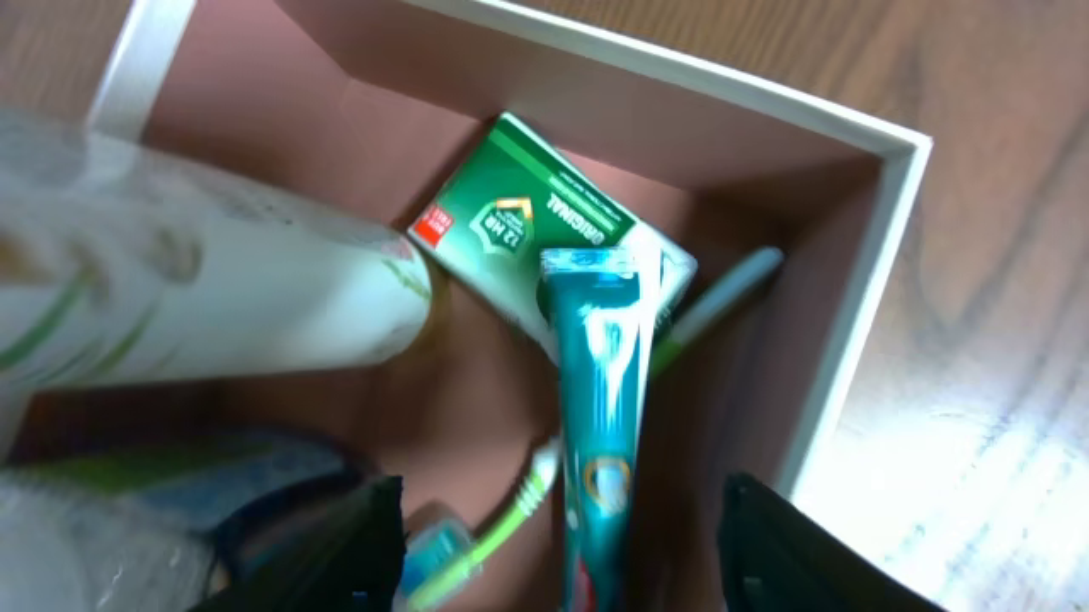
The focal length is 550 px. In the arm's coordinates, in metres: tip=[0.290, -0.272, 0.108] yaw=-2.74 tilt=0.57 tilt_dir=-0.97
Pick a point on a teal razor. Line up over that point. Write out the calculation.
Teal razor: pixel (599, 391)
Spot straight below the gripper: (570, 453)
Error right in the picture ≈ 0.008 m
Error up in the picture ≈ 0.017 m
Picture right, in the arm's axes = (cos(yaw), sin(yaw)) = (cos(-2.74), sin(-2.74)) = (-0.920, -0.391)
Picture up, in the arm's axes = (-sin(yaw), cos(yaw)) = (0.391, -0.920)
Move = error right * picture right + error up * picture up = 0.008 * (-0.920, -0.391) + 0.017 * (0.391, -0.920) = (-0.001, -0.019) m
Goal = tip + move = (0.290, -0.272) + (-0.001, -0.019) = (0.289, -0.291) m
Distance to move = sqrt((-0.001)^2 + (-0.019)^2) = 0.019 m
Lined up already (within 0.02 m)? 0.019 < 0.02, so yes
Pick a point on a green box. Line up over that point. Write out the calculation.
Green box: pixel (518, 215)
Spot straight below the gripper: (570, 453)
Error right in the picture ≈ -0.022 m
Error up in the picture ≈ 0.077 m
Picture right, in the arm's axes = (cos(yaw), sin(yaw)) = (cos(-2.74), sin(-2.74)) = (-0.920, -0.391)
Picture up, in the arm's axes = (-sin(yaw), cos(yaw)) = (0.391, -0.920)
Move = error right * picture right + error up * picture up = -0.022 * (-0.920, -0.391) + 0.077 * (0.391, -0.920) = (0.050, -0.062) m
Goal = tip + move = (0.290, -0.272) + (0.050, -0.062) = (0.340, -0.334) m
Distance to move = sqrt(0.050^2 + (-0.062)^2) = 0.080 m
Lined up already (within 0.02 m)? 0.080 >= 0.02, so no
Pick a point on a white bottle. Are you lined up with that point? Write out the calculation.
White bottle: pixel (239, 291)
Spot straight below the gripper: (570, 453)
Error right in the picture ≈ -0.056 m
Error up in the picture ≈ 0.037 m
Picture right, in the arm's axes = (cos(yaw), sin(yaw)) = (cos(-2.74), sin(-2.74)) = (-0.920, -0.391)
Picture up, in the arm's axes = (-sin(yaw), cos(yaw)) = (0.391, -0.920)
Move = error right * picture right + error up * picture up = -0.056 * (-0.920, -0.391) + 0.037 * (0.391, -0.920) = (0.066, -0.012) m
Goal = tip + move = (0.290, -0.272) + (0.066, -0.012) = (0.356, -0.284) m
Distance to move = sqrt(0.066^2 + (-0.012)^2) = 0.067 m
Lined up (within 0.02 m)? 0.067 >= 0.02, so no
